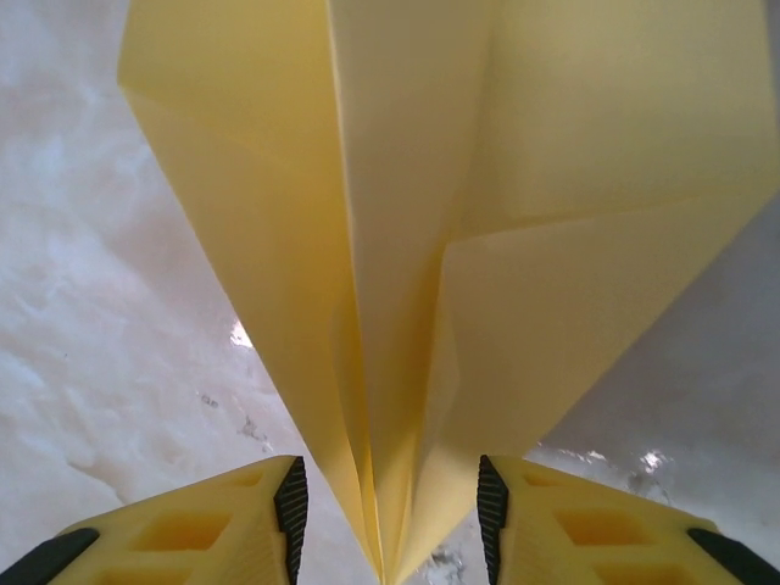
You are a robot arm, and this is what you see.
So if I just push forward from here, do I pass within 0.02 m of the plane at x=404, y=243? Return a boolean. false
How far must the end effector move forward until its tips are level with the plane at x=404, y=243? ~0.037 m
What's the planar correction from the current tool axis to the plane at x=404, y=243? right 0.003 m, up 0.035 m
